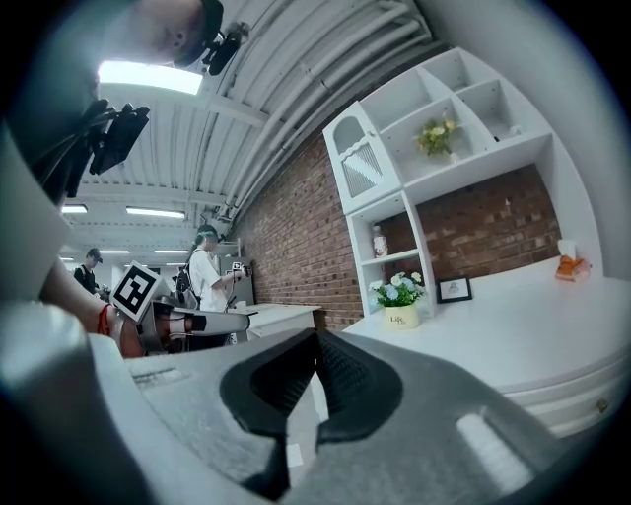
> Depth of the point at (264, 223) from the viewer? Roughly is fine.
It's 2.1 metres away.
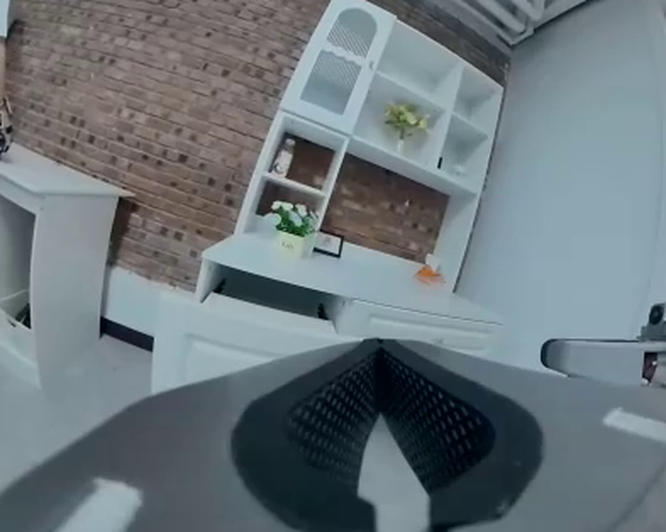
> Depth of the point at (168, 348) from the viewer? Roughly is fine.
It's 0.4 metres away.
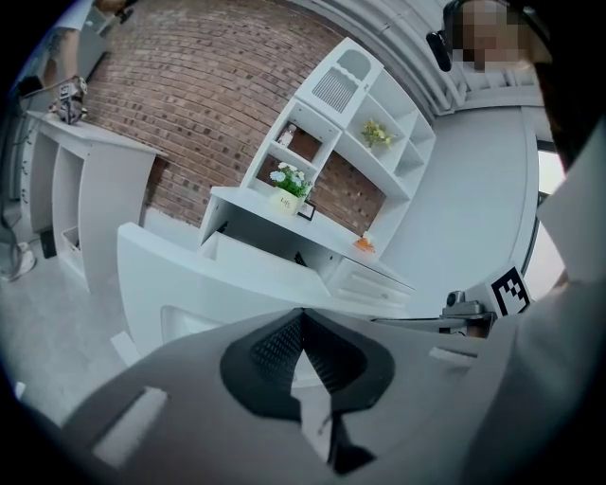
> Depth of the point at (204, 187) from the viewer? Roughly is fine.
It's 0.8 metres away.
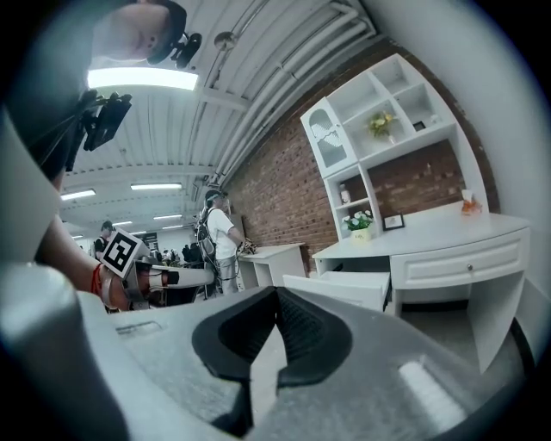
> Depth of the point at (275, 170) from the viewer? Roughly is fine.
It's 1.8 metres away.
